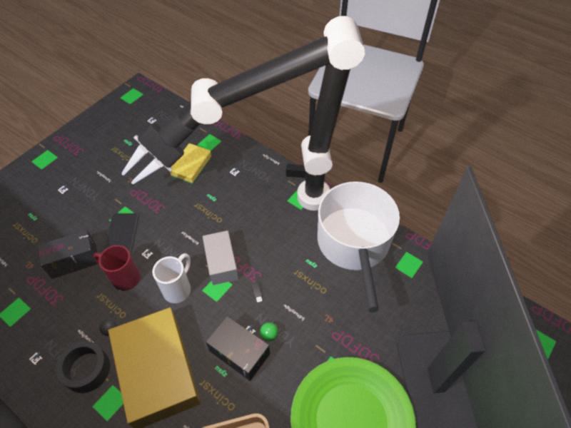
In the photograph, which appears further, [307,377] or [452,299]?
[307,377]

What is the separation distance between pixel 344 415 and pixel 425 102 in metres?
2.140

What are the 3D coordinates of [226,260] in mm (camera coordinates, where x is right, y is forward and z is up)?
(-145, 1207, -115)

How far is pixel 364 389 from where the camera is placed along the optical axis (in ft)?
3.550

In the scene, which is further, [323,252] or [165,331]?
[323,252]

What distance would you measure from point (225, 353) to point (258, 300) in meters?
0.173

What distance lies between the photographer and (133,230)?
131.8 centimetres

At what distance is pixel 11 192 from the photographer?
4.610 ft

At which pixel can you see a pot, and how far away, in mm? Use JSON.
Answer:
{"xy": [357, 226], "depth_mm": 1327}

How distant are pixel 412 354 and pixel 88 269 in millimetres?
828

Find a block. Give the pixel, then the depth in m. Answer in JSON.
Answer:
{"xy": [295, 170], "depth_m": 1.405}

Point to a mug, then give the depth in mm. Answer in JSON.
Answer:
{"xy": [115, 261], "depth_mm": 1229}

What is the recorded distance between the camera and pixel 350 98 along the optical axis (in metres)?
2.134

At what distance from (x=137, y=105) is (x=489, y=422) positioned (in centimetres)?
134.0

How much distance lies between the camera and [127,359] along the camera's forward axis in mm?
1056

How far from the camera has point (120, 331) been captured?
3.586 feet

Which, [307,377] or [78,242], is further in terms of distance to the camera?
[78,242]

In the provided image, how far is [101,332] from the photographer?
44.78 inches

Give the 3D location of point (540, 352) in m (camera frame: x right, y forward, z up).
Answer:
(0.355, 0.680, -0.192)

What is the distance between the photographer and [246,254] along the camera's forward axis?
1.284 metres
